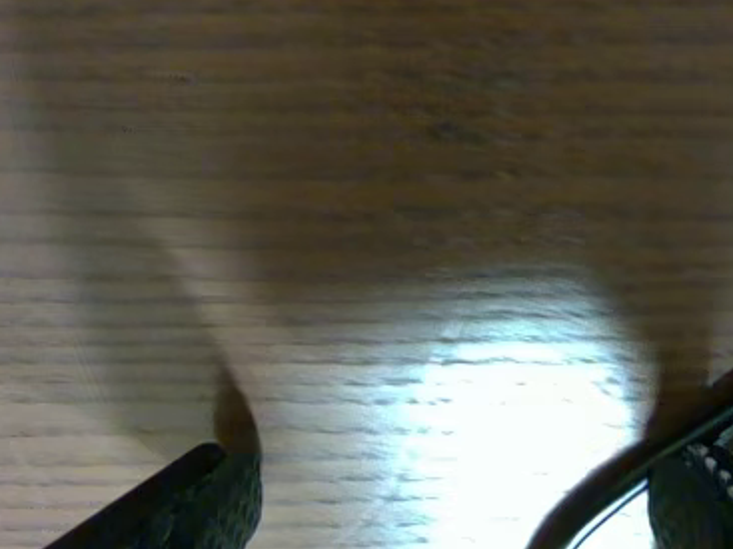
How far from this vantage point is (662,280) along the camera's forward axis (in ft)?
0.27

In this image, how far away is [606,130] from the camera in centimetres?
7.3

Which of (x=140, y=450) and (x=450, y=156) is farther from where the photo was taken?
(x=140, y=450)

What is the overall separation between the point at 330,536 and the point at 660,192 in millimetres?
73

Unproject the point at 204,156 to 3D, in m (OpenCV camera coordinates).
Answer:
(-0.019, -0.014, 0.080)

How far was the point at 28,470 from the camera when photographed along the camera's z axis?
0.344 feet

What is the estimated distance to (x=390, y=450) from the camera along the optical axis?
0.10 m

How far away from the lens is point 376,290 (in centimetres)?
8.6

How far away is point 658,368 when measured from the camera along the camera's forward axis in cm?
8.7

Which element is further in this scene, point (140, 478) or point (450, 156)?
point (140, 478)

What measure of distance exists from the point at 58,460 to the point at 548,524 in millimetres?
75

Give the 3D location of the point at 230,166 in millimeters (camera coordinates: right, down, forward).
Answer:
(-16, -13, 80)

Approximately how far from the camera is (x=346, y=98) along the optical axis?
75mm

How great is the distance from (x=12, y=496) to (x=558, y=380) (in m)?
0.08

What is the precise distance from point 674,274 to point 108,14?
0.07m

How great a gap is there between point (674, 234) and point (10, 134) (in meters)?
0.08

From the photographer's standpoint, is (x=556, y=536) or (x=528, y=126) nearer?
(x=528, y=126)

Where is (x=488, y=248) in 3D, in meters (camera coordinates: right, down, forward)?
(0.016, -0.003, 0.081)

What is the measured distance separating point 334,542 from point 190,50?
7.6 cm

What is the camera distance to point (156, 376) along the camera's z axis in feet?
0.31

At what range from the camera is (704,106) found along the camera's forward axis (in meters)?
0.07
